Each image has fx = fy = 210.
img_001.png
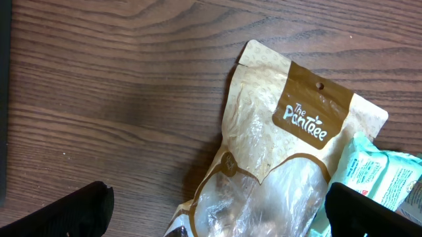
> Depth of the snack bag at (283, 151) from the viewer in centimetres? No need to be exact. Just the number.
18
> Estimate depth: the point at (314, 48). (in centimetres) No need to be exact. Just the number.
20
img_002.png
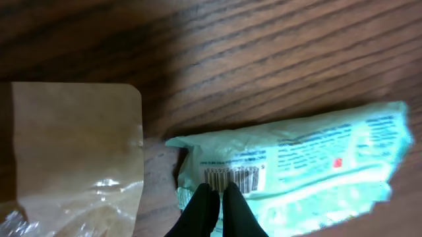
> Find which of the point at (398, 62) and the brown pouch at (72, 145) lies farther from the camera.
point at (398, 62)
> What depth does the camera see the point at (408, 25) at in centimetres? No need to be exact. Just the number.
11
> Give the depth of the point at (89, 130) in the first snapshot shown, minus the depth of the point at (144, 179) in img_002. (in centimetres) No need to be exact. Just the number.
10
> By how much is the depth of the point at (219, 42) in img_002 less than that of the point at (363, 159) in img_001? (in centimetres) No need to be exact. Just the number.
9
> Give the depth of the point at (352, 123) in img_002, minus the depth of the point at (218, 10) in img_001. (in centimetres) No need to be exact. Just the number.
-8
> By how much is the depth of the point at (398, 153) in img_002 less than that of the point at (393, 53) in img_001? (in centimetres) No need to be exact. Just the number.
8
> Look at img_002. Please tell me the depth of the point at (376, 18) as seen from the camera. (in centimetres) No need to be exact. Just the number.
11
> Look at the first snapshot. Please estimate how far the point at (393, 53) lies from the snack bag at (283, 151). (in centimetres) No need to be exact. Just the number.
14
